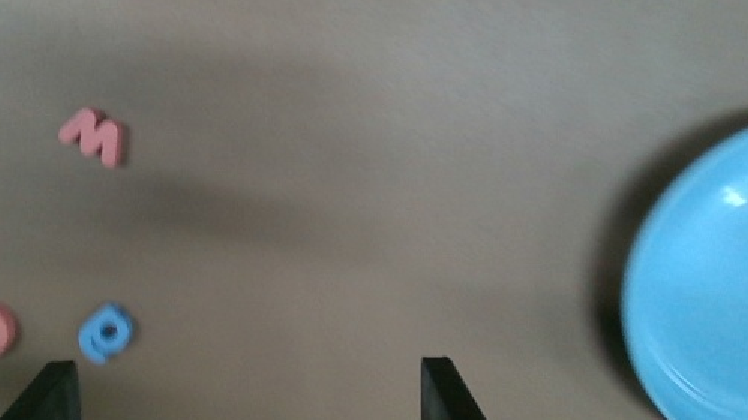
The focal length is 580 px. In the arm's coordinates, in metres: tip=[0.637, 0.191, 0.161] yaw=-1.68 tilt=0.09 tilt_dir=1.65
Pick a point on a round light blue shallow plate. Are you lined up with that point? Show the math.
Round light blue shallow plate: at (694, 284)
Where the gripper would land: (295, 221)
Offset right in the picture: about 0.218 m
Offset up in the picture: about -0.031 m
Picture right, in the arm's axes = (cos(yaw), sin(yaw)) = (cos(-1.68), sin(-1.68)) = (-0.109, -0.994)
Picture up, in the arm's axes = (-sin(yaw), cos(yaw)) = (0.994, -0.109)
Move = offset right * picture right + offset up * picture up = 0.218 * (-0.109, -0.994) + (-0.031) * (0.994, -0.109) = (-0.055, -0.213) m
New position = tip + move = (0.637, 0.191) + (-0.055, -0.213) = (0.582, -0.022) m
Distance to move = sqrt((-0.055)^2 + (-0.213)^2) = 0.220 m
Lined up (within 0.02 m)? 0.220 >= 0.02, so no
